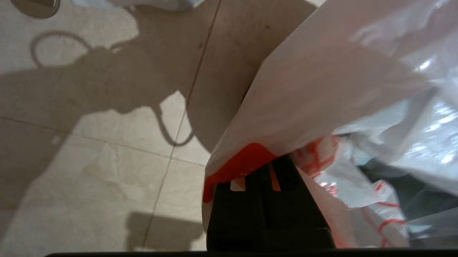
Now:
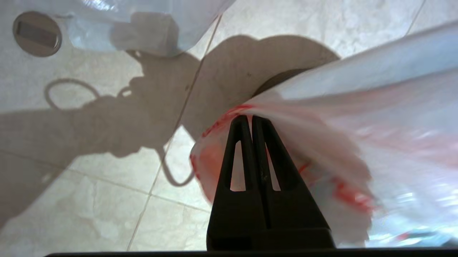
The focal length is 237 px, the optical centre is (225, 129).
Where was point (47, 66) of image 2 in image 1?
[49, 29]
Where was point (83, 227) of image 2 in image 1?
[110, 191]
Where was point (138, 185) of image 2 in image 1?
[158, 150]
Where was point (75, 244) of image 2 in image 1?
[105, 206]
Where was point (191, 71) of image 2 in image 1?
[204, 26]
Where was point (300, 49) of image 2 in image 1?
out of view
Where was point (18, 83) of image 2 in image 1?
[22, 50]
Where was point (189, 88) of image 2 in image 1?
[203, 45]
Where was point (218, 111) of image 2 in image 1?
[235, 70]
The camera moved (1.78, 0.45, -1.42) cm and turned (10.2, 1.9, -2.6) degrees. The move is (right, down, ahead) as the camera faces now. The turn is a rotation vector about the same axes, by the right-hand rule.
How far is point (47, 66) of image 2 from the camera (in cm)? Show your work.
Match in image 1: (49, 29)
Lens distortion: small
With the camera's turn undone = (49, 29) rotated by (-10.2, -1.9, 2.6) degrees = (51, 66)
Disparity in x = 51 - 47 = 4 px, too small to triangulate
Depth by eye ≈ 34.9 cm
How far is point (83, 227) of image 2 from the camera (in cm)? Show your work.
Match in image 1: (110, 191)
Lens distortion: small
With the camera's turn undone = (110, 191) rotated by (-10.2, -1.9, 2.6) degrees = (88, 234)
Disparity in y = 234 - 227 = 7 px, too small to triangulate
Depth by eye ≈ 40.5 cm
